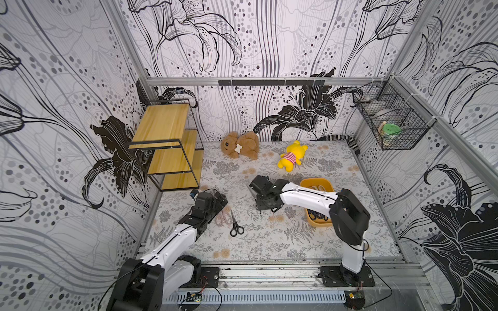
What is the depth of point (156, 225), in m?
0.898
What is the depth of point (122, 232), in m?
0.813
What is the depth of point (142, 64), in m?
0.871
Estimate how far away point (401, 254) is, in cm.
83.4
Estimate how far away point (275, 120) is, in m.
1.158
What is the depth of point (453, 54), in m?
0.652
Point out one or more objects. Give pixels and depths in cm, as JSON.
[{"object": "brown teddy bear", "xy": [247, 146], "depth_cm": 108.0}, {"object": "wooden tiered shelf", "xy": [170, 129], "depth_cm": 80.8}, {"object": "black wire basket", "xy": [398, 121], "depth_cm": 82.8}, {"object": "yellow plush bear", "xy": [295, 152], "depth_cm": 109.3}, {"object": "green lidded jar", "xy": [389, 128], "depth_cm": 81.2}]
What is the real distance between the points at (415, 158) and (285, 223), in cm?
62.8
